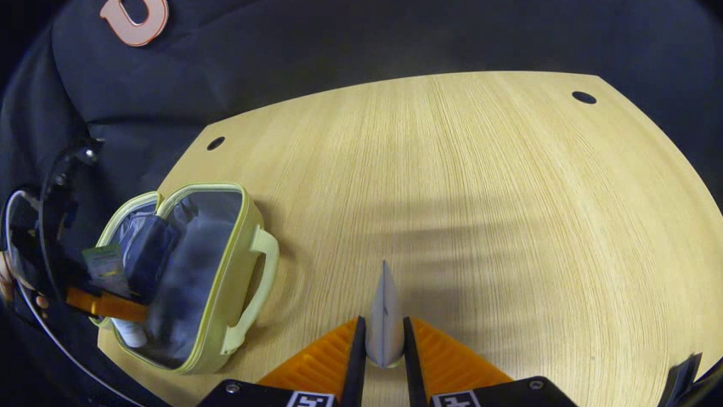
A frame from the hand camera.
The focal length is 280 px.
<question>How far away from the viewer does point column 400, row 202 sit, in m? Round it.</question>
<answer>Maybe 0.35 metres.</answer>
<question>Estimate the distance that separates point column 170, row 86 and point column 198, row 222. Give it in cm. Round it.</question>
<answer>They're about 48 centimetres apart.</answer>
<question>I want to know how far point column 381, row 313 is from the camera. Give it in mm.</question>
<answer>About 128 millimetres.</answer>
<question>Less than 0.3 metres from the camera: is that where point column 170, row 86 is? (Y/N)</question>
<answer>N</answer>
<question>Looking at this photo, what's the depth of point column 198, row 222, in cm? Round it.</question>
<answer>39 centimetres or so.</answer>
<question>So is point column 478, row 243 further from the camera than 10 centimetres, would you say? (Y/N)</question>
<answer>Y</answer>
